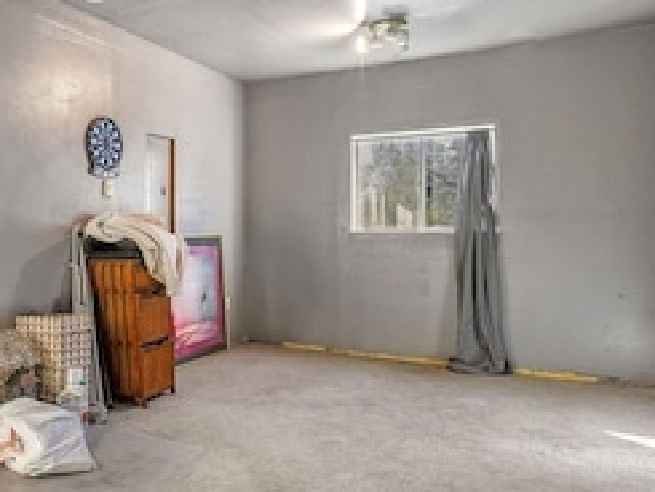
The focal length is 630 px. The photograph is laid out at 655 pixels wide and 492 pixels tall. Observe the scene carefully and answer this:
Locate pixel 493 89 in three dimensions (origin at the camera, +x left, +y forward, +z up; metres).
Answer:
(-1.20, 5.33, 1.25)

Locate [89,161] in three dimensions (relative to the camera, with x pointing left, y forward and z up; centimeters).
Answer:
(163, 397, 57)

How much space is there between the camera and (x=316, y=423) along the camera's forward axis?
3749mm

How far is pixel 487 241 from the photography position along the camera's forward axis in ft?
17.5

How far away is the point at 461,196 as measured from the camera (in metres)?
5.38

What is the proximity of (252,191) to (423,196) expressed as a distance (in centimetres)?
158

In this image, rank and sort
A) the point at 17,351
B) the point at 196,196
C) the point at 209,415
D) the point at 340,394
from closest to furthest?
the point at 17,351, the point at 209,415, the point at 340,394, the point at 196,196

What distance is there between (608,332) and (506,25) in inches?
91.1

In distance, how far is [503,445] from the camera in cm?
360

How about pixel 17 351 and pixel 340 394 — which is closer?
pixel 17 351

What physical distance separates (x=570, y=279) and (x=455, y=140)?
4.49 feet

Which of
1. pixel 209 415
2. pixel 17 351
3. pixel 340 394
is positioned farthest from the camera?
pixel 340 394

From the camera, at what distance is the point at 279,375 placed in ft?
16.0

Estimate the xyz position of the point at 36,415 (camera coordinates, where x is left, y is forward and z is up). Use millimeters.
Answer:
(1385, 2778, -795)

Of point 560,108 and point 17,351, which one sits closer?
point 17,351

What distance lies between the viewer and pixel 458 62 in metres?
5.41

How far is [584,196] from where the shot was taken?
17.0 ft

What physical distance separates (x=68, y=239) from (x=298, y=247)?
255 cm

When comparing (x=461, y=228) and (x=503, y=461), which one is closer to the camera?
(x=503, y=461)

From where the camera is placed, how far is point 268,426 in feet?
11.9

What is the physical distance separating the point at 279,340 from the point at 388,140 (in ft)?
6.91

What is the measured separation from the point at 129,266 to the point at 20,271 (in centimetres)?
66

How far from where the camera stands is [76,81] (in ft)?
12.6
